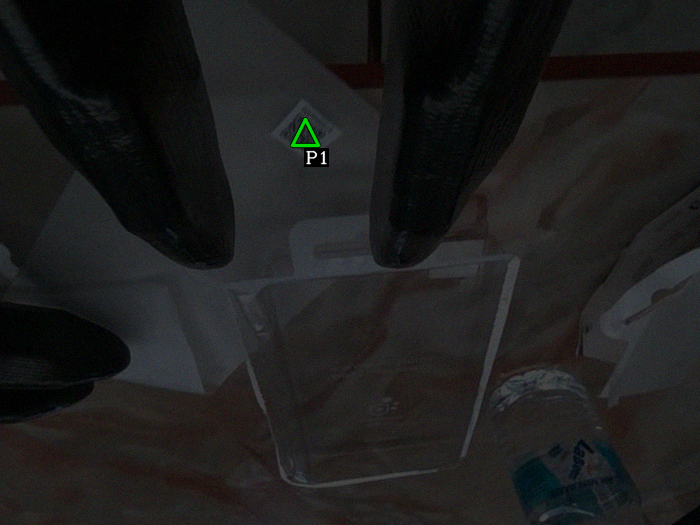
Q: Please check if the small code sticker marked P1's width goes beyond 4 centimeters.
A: Nope
